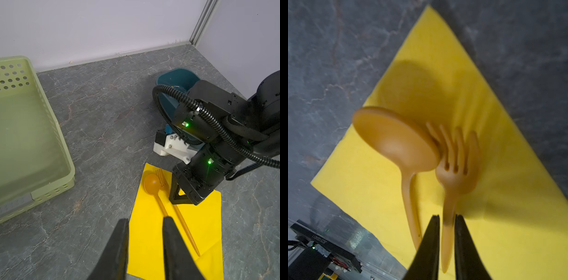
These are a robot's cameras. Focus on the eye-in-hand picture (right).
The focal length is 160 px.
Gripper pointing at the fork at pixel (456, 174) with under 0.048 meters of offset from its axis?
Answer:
yes
